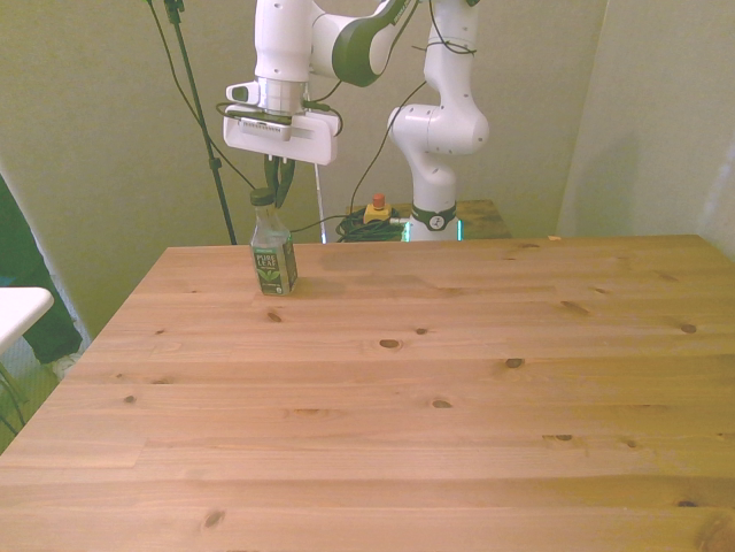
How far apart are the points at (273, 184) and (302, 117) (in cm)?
13.7
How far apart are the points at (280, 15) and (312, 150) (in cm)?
20.0
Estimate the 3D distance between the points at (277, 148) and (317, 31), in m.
0.20
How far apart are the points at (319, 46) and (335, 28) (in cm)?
3.7
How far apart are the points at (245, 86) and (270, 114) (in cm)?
5.7
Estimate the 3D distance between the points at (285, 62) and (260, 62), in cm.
4.3
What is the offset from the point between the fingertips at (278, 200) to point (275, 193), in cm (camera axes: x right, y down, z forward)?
-0.3, -1.0, -1.5
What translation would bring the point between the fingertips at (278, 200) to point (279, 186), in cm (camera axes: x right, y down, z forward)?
0.7, -2.0, -2.7
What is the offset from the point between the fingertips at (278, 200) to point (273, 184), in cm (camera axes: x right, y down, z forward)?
-0.3, -2.5, -2.6
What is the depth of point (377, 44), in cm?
71.3
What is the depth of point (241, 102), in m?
0.75
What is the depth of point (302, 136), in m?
0.76
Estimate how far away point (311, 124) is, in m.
0.75
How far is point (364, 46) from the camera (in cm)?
70.2
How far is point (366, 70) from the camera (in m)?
0.72
